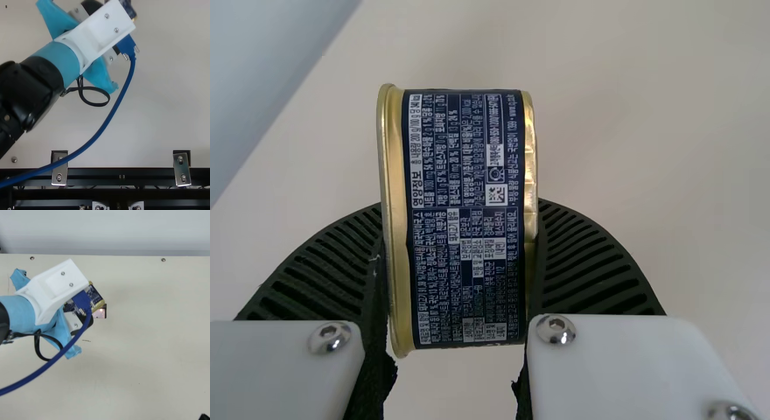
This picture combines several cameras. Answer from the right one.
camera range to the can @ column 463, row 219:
4.1 in
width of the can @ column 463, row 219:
1.9 in
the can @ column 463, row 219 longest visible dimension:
3.2 in
